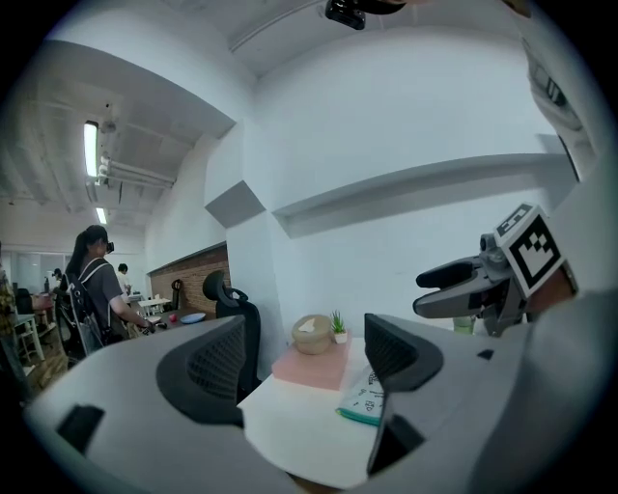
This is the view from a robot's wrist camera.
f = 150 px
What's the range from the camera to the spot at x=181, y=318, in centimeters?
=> Estimated at 109.5 cm.
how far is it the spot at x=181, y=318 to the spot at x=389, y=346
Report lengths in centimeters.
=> They're about 181.7 cm apart.
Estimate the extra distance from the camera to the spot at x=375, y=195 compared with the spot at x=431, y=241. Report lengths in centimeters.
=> About 12.3 cm further away.
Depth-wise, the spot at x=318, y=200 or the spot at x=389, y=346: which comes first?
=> The spot at x=389, y=346 is the nearer one.
